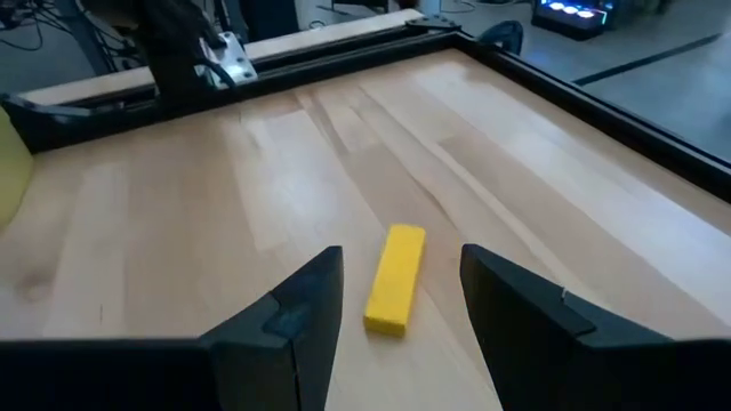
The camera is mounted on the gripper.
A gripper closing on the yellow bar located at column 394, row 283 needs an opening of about 2.5 centimetres.
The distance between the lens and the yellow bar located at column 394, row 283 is 23.2 centimetres.
